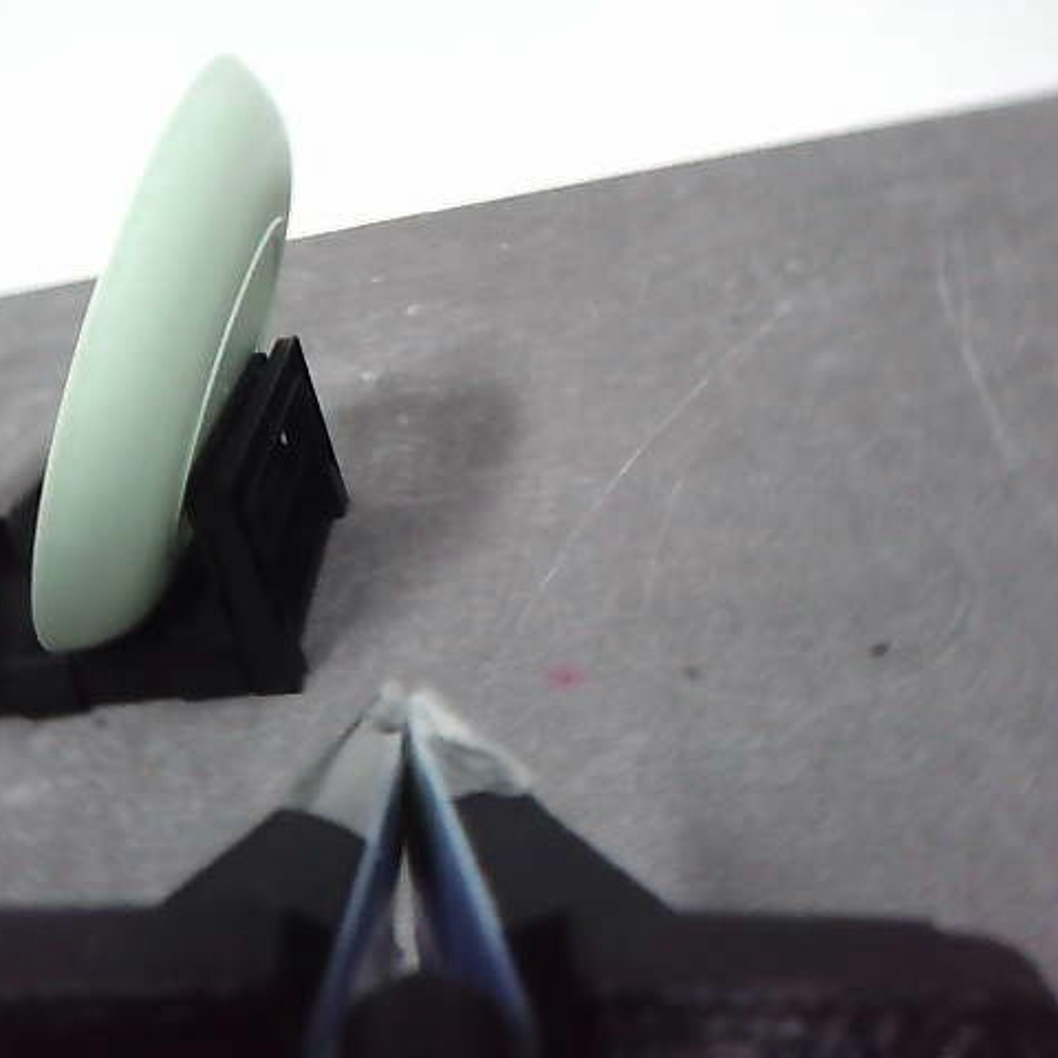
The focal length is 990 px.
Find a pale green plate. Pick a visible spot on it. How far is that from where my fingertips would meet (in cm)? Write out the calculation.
Where the fingertips would meet: pixel (406, 717), depth ≈ 13.4 cm
Pale green plate: pixel (181, 298), depth ≈ 25.4 cm
Ahead = object depth − fingertip depth = 25.4 − 13.4 = 12.0 cm
Right of the fingertips ≈ -5.8 cm
Down from the fingertips ≈ -8.4 cm
Total distance = √(ahead² + right² + down²) = √(12.0² + (-5.8)² + (-8.4)²) = 15.8 cm
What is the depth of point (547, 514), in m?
0.385
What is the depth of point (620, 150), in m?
0.731
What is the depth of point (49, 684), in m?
0.344
